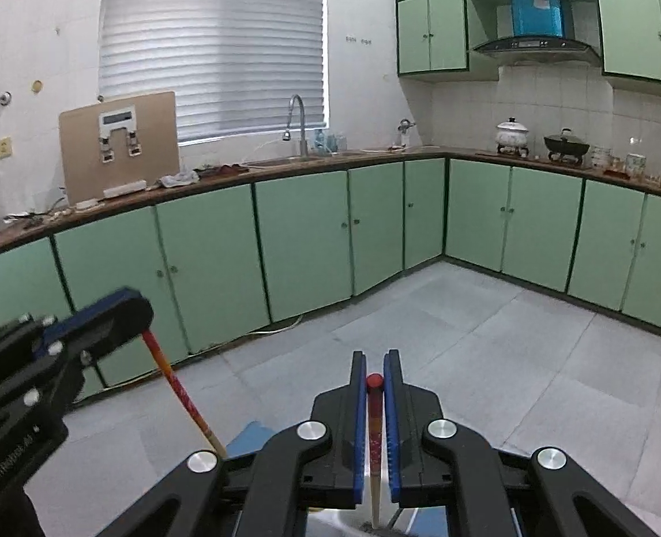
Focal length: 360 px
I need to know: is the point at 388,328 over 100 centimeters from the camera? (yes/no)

Yes

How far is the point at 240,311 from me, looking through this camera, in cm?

158.8 centimeters.

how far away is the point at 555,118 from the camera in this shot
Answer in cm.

It's 191.5 centimeters away.

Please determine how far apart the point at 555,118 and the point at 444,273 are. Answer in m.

Roughly 1.371 meters in a straight line.

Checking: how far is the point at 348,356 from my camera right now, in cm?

Close to 152.2 centimeters.

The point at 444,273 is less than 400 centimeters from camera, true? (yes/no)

Yes

